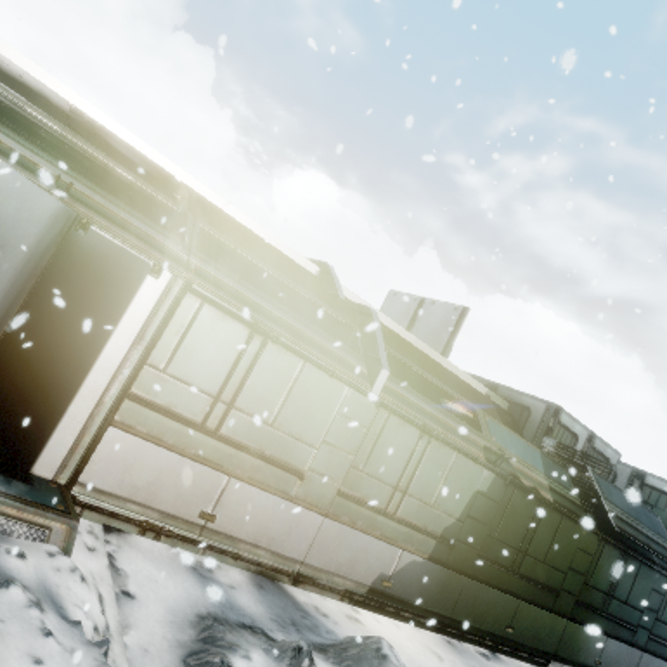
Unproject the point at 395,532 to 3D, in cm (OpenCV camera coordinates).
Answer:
(89, 303, 943)

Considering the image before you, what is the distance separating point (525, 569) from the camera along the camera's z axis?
11705mm

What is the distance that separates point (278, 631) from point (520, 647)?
7261 mm

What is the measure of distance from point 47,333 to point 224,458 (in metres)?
2.75

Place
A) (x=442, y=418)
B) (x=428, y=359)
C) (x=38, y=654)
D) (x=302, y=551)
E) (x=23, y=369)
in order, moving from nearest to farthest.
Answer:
(x=38, y=654) < (x=23, y=369) < (x=302, y=551) < (x=442, y=418) < (x=428, y=359)

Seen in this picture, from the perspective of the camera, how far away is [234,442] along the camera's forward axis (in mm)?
7305

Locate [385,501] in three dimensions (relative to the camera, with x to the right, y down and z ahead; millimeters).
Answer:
(716, 2499, 9148)

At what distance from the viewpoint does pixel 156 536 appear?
6945 millimetres

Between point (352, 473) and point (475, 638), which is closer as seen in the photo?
point (352, 473)

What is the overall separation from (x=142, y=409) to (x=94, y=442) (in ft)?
2.14

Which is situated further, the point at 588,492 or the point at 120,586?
the point at 588,492

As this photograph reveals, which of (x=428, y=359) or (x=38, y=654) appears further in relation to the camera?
(x=428, y=359)

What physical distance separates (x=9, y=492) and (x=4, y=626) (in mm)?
1931

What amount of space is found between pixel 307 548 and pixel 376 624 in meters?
1.77

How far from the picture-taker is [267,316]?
303 inches

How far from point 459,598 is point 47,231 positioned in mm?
9213

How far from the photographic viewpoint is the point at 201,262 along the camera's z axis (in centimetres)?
709

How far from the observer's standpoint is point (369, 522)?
9.04m

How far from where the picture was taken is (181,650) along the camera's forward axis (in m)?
5.52

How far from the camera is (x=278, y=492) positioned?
7.89 m

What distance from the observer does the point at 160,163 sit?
887 centimetres

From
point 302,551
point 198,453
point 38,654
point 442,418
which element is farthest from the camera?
point 442,418

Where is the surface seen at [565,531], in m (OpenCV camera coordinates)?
(4.41, 3.73, 12.27)
